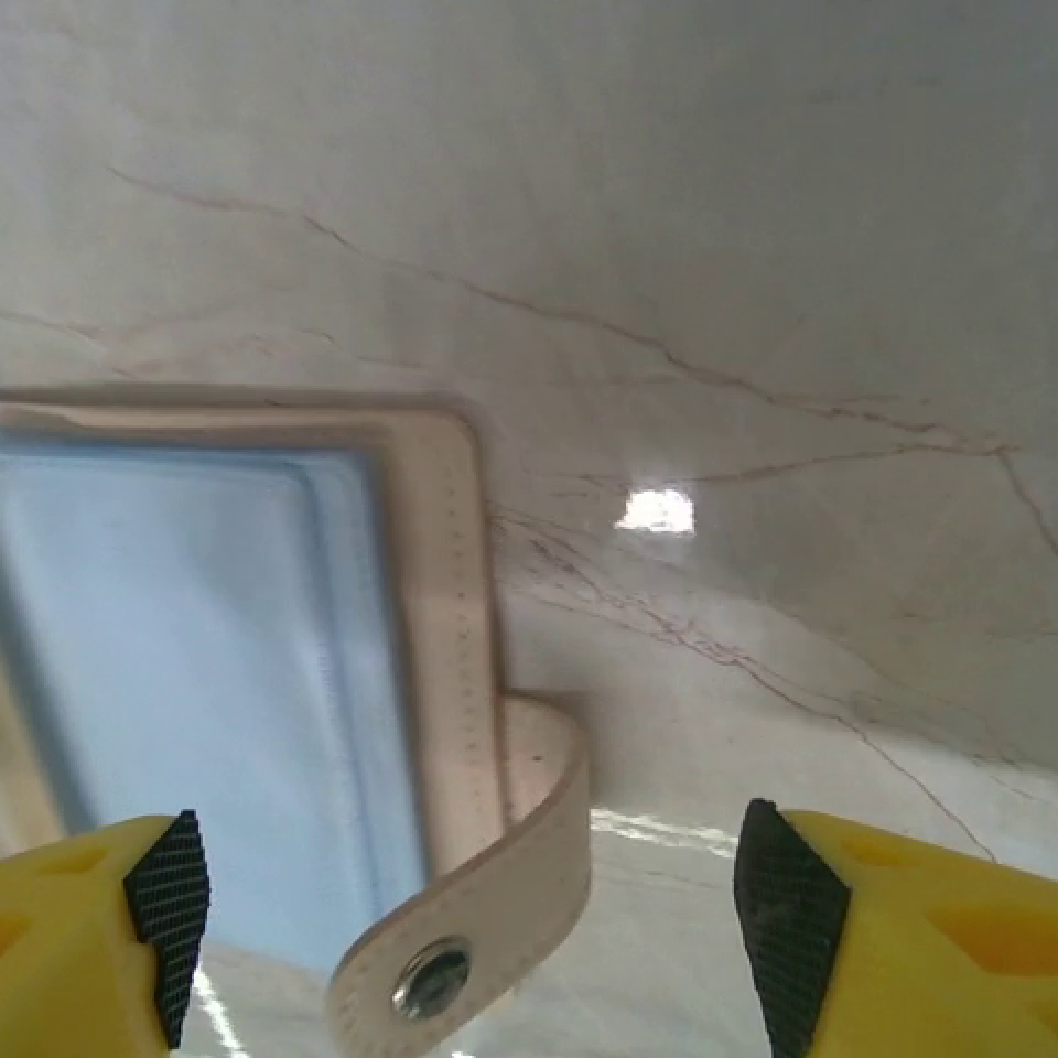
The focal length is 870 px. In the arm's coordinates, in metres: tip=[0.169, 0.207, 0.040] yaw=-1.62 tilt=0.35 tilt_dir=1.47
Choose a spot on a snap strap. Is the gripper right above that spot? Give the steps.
Snap strap: at (468, 929)
Where the gripper would land: (495, 807)
Error right in the picture ≈ 0.000 m
Error up in the picture ≈ -0.011 m
Picture right, in the arm's axes = (cos(yaw), sin(yaw)) = (cos(-1.62), sin(-1.62)) = (-0.049, -0.999)
Picture up, in the arm's axes = (-sin(yaw), cos(yaw)) = (0.999, -0.049)
Move = error right * picture right + error up * picture up = 0.000 * (-0.049, -0.999) + (-0.011) * (0.999, -0.049) = (-0.011, 0.001) m
Goal = tip + move = (0.169, 0.207) + (-0.011, 0.001) = (0.158, 0.208) m
Length of the move = sqrt((-0.011)^2 + 0.001^2) = 0.011 m
Lined up (within 0.02 m)? 0.011 < 0.02, so yes
